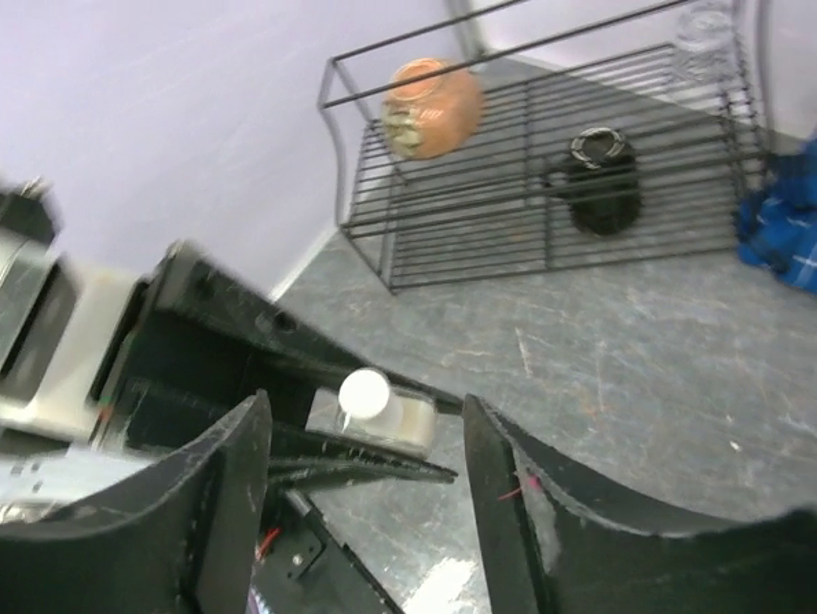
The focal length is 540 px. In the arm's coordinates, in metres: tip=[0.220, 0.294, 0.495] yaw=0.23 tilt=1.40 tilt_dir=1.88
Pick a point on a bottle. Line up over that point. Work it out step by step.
Bottle: pixel (381, 413)
Where the gripper would land: (579, 571)
Error right in the image ≈ -0.005 m
Error up in the image ≈ 0.005 m
Image right, in the arm's axes = (cos(yaw), sin(yaw)) = (cos(0.23), sin(0.23)) = (0.974, 0.228)
Image up, in the arm's axes = (-sin(yaw), cos(yaw)) = (-0.228, 0.974)
Move = error right * image right + error up * image up = -0.005 * (0.974, 0.228) + 0.005 * (-0.228, 0.974) = (-0.006, 0.004) m
Target = tip + move = (0.220, 0.294) + (-0.006, 0.004) = (0.214, 0.298) m
Distance to move = sqrt((-0.006)^2 + 0.004^2) = 0.007 m
Lined up already (within 0.02 m)? 0.007 < 0.02, so yes
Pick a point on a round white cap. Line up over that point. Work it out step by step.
Round white cap: pixel (366, 391)
Where the gripper would land: (579, 571)
Error right in the image ≈ -0.006 m
Error up in the image ≈ 0.011 m
Image right, in the arm's axes = (cos(yaw), sin(yaw)) = (cos(0.23), sin(0.23)) = (0.974, 0.228)
Image up, in the arm's axes = (-sin(yaw), cos(yaw)) = (-0.228, 0.974)
Move = error right * image right + error up * image up = -0.006 * (0.974, 0.228) + 0.011 * (-0.228, 0.974) = (-0.008, 0.009) m
Target = tip + move = (0.220, 0.294) + (-0.008, 0.009) = (0.212, 0.303) m
Distance to move = sqrt((-0.008)^2 + 0.009^2) = 0.012 m
Lined up already (within 0.02 m)? 0.012 < 0.02, so yes
